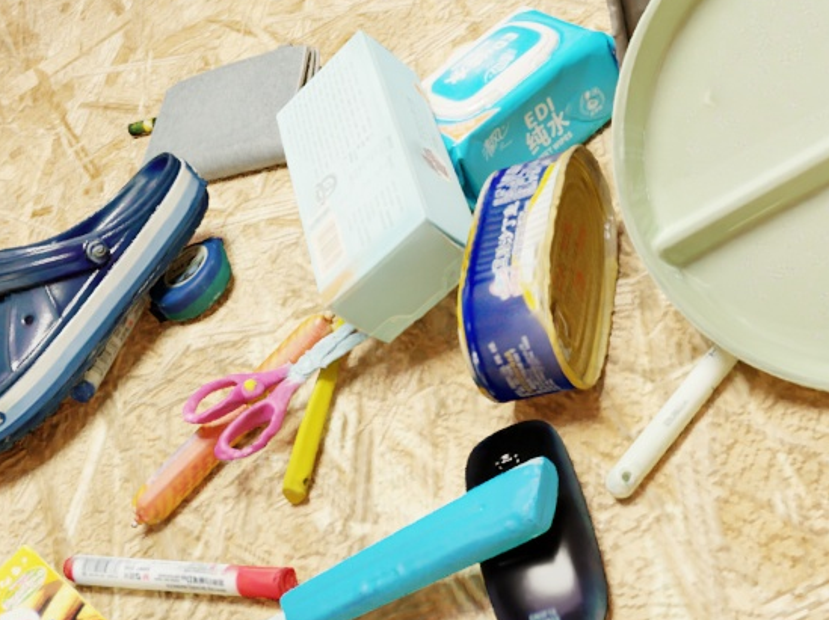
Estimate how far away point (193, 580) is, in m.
0.683
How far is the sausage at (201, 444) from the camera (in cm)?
75.6
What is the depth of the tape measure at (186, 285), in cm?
87.5
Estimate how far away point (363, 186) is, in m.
0.728
